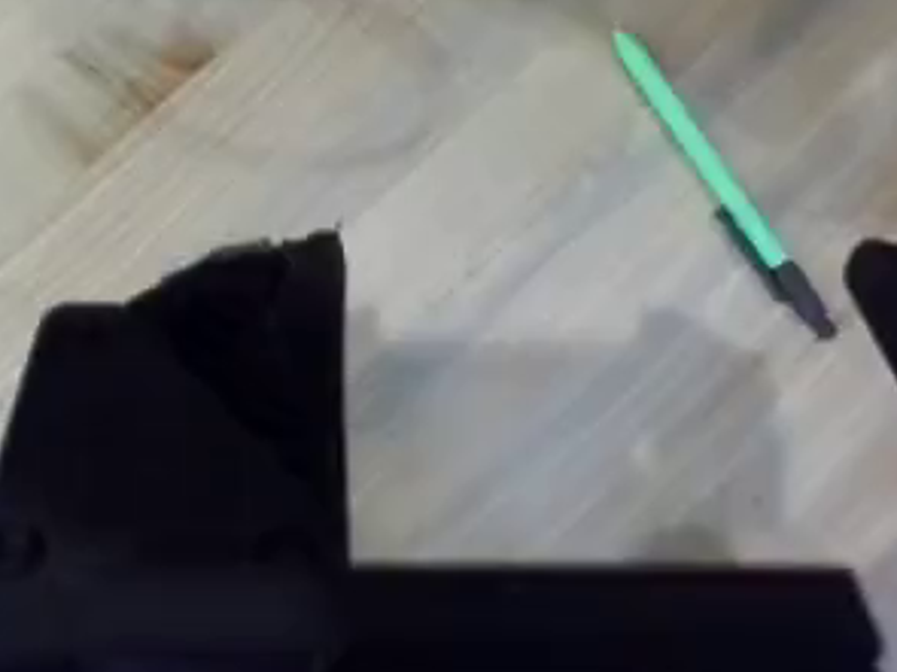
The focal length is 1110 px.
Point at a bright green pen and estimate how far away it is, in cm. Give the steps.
Location: (792, 287)
Endpoints: (614, 36), (826, 337)
Size in the image = √((826 - 614)² + (337 - 36)²) = 368 px
True size ≈ 14.4 cm
Distance = focal length × true size / size in the image = 1110 × 14.4 / 368 = 43.4 cm
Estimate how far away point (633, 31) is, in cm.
46.0
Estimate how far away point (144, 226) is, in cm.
45.1
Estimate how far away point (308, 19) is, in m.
0.466
